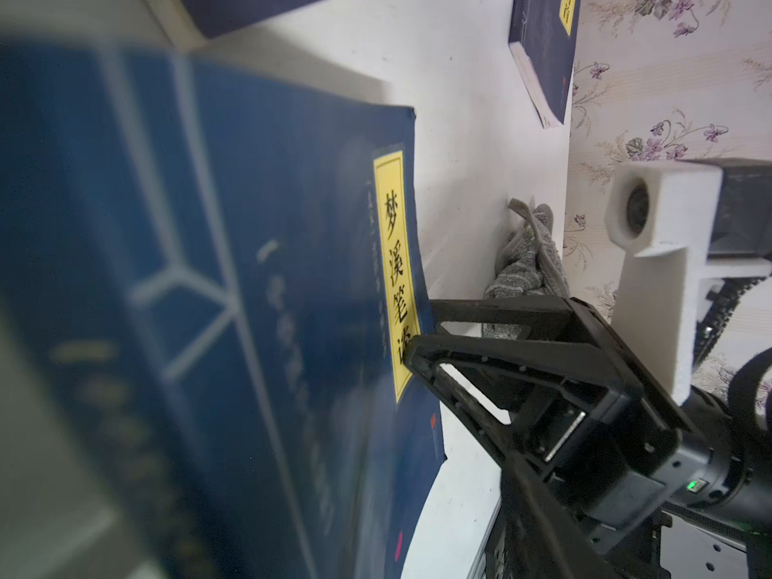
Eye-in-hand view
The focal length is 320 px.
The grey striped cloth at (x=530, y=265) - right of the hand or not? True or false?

True

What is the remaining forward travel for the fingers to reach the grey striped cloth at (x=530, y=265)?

178 mm

